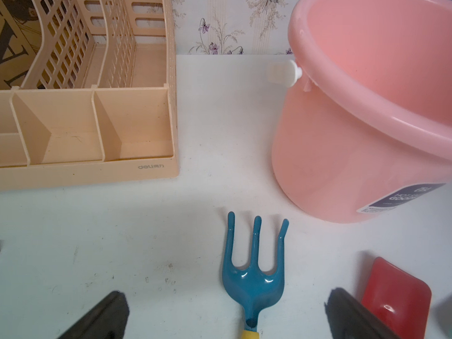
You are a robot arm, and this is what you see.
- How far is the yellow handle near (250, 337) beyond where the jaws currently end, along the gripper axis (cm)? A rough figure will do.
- Roughly 5 cm.
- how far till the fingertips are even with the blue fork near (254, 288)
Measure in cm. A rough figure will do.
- Roughly 9 cm.
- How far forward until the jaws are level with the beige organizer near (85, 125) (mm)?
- Roughly 211 mm.
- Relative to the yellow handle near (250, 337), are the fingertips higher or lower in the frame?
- Higher.
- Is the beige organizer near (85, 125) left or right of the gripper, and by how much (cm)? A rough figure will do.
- 19 cm to the left.
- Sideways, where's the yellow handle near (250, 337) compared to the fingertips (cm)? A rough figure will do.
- 2 cm to the right.
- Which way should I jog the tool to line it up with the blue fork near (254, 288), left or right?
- Right.
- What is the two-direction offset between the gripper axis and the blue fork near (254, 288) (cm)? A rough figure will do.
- 3 cm to the right / 11 cm down.
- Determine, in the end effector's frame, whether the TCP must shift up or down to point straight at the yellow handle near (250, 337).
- Down.
